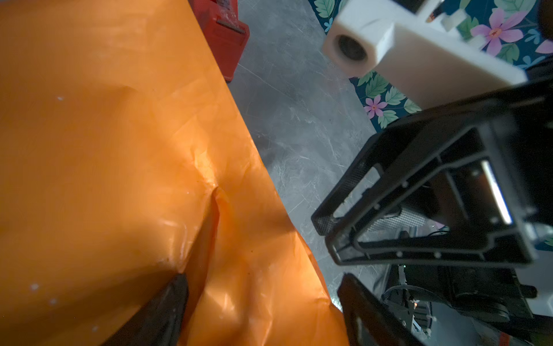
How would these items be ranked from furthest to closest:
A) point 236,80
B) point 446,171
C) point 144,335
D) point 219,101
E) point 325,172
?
point 325,172, point 236,80, point 219,101, point 446,171, point 144,335

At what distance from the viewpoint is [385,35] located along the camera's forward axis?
9.4cm

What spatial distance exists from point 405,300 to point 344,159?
250mm

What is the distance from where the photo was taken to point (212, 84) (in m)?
0.11

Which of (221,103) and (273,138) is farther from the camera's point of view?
(273,138)

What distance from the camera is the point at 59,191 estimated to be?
7.2cm

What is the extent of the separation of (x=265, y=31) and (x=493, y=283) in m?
0.50

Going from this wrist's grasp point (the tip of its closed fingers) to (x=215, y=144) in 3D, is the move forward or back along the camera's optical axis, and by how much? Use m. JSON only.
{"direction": "forward", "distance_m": 0.022}

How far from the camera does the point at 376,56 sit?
0.10 meters

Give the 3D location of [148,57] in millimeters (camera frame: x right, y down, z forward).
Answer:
(-56, -53, 93)

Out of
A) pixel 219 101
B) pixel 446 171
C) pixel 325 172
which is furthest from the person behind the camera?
pixel 325 172

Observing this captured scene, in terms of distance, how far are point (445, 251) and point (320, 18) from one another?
2.138ft

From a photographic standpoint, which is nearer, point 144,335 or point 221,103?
point 144,335

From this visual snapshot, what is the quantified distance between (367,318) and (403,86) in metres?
0.12

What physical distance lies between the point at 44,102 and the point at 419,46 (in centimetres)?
16.2

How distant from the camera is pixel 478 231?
3.48 inches

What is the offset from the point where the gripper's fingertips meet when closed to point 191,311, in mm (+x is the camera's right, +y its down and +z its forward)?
(-37, 14, 4)

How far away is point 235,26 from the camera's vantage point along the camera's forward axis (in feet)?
0.62

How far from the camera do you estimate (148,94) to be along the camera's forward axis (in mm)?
92

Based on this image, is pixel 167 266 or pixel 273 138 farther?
pixel 273 138

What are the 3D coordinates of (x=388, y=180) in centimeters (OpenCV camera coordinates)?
(6.2, 0.3, 9.7)

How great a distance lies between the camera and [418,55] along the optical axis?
9.7 cm

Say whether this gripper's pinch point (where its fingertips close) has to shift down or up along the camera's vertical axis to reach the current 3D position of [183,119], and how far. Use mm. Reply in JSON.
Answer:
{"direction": "up", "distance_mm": 79}

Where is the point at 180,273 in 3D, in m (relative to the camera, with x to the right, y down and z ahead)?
(-0.040, 0.044, 0.092)

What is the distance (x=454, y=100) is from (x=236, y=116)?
0.399 ft

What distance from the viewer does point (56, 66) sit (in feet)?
0.24

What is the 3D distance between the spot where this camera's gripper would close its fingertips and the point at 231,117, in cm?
9.1
